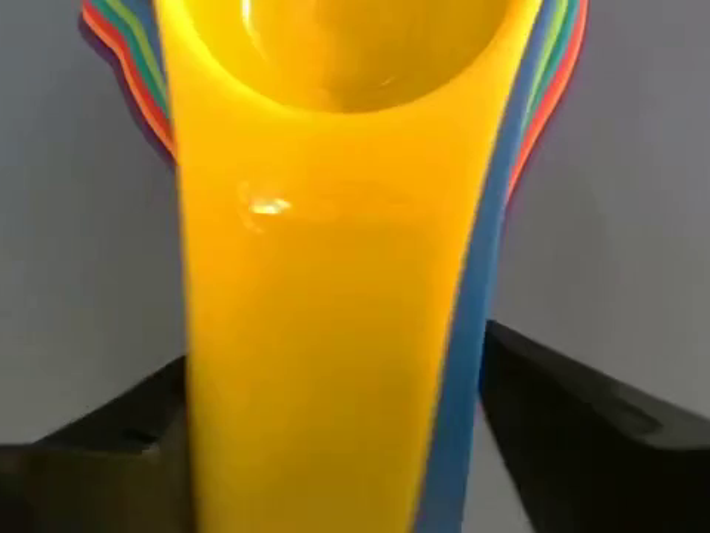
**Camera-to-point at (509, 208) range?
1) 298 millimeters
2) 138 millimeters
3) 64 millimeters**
2

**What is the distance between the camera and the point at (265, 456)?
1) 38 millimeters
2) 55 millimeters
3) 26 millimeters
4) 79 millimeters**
4

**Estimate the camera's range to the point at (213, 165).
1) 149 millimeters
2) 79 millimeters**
2

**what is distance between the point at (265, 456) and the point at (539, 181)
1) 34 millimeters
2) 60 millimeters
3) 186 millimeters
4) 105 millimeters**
4

